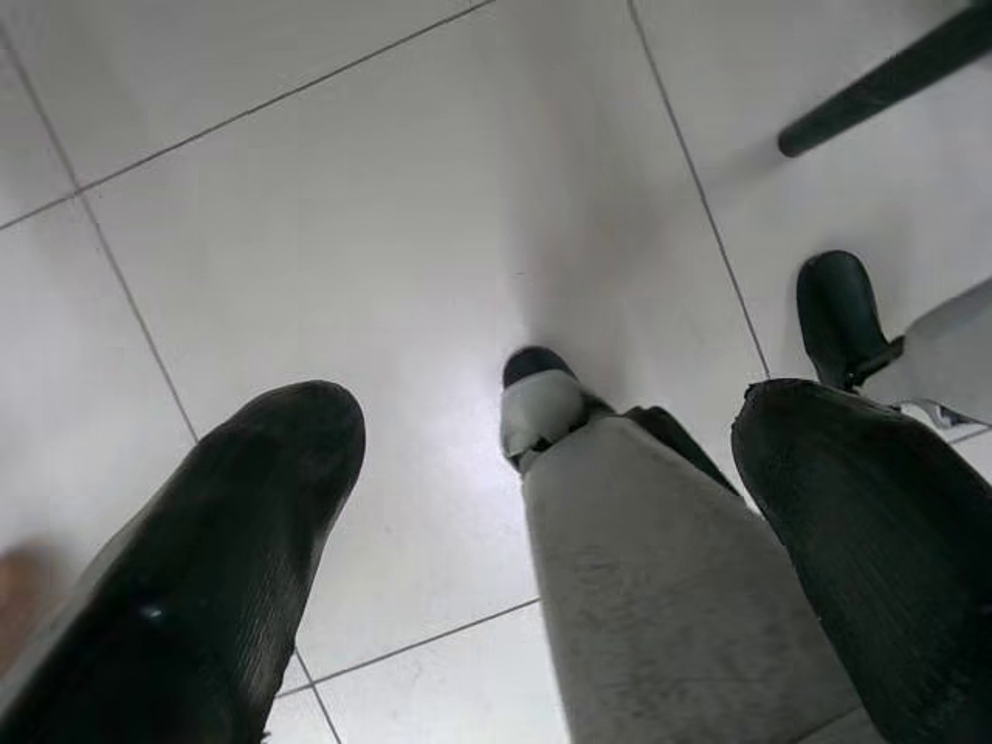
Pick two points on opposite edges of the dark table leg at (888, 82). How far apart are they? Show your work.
True size ≈ 2.8 cm
Opposite edges: (879, 67), (900, 101)
Size in the image = √((900 - 879)² + (101 - 67)²) = 40 px
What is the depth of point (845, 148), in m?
0.60
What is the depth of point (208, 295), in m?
0.62
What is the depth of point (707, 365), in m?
0.61
